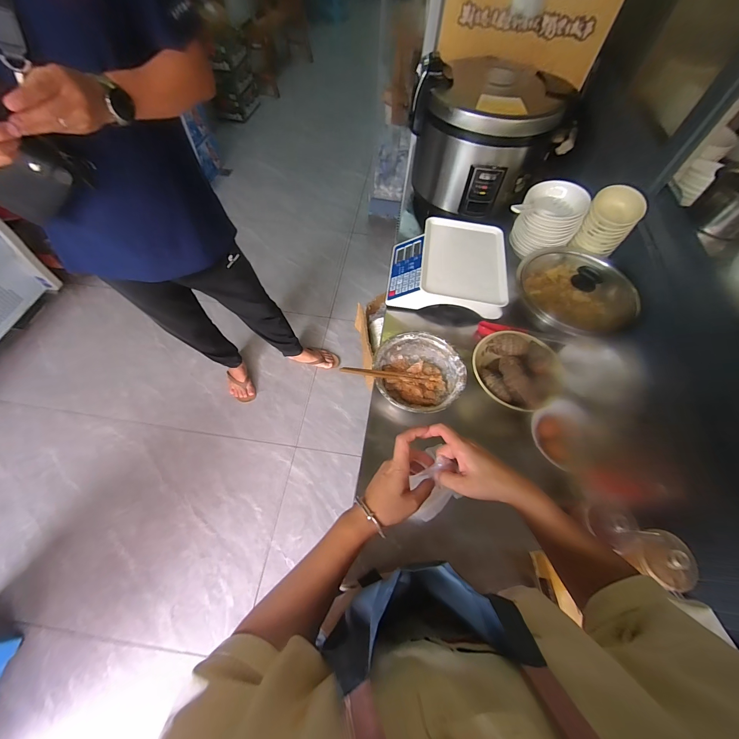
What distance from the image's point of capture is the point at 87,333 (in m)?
1.664

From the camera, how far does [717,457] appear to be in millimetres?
518

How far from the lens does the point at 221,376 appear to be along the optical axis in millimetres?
1579

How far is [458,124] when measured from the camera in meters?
0.819

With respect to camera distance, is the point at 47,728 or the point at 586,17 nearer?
the point at 586,17

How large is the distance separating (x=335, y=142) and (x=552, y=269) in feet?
7.341

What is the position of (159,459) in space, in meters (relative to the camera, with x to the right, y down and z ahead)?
(-0.919, 0.394, 1.392)

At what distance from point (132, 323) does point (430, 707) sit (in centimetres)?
201.0

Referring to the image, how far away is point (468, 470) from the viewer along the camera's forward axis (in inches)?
14.97

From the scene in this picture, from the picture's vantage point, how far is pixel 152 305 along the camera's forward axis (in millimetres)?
1011

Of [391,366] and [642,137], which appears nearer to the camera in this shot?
[391,366]

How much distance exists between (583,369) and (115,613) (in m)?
1.680

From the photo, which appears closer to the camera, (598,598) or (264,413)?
(598,598)

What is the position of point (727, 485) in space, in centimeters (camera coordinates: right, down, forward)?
(57.7, 18.7, 51.3)

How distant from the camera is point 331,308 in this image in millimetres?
1809

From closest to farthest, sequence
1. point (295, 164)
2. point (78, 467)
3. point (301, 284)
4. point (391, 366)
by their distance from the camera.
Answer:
point (391, 366) → point (78, 467) → point (301, 284) → point (295, 164)

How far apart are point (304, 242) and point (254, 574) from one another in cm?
178.4

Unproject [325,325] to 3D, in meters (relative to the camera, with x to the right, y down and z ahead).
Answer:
(-0.240, -0.242, 1.750)

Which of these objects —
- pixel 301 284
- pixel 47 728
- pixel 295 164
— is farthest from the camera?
pixel 295 164

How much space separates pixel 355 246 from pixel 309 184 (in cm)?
66.4

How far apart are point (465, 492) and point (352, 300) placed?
5.261 feet

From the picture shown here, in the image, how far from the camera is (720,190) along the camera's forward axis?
671 mm

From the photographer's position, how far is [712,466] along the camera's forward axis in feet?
1.749
